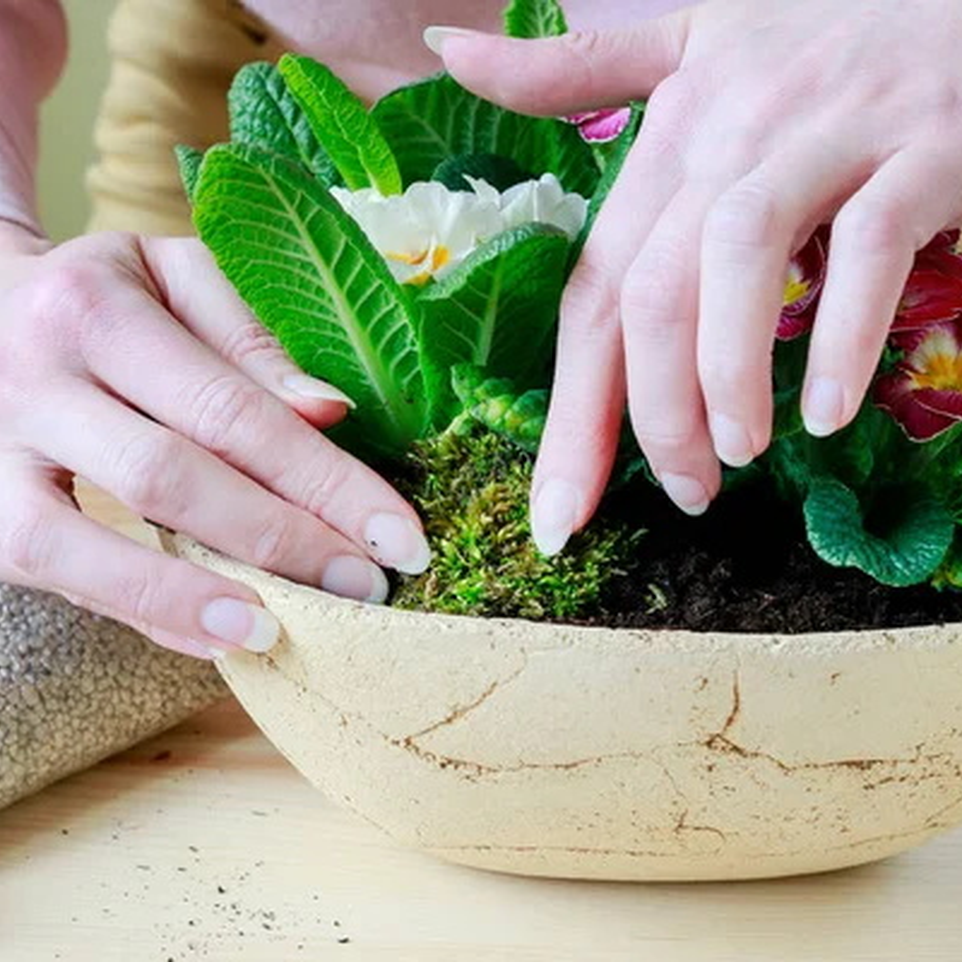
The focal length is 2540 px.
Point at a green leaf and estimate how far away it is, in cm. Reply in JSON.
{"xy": [316, 289], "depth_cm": 84.5}
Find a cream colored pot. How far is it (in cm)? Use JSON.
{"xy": [669, 732], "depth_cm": 77.8}
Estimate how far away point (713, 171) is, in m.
0.784
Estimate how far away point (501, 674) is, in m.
0.773
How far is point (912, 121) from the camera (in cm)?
77.7
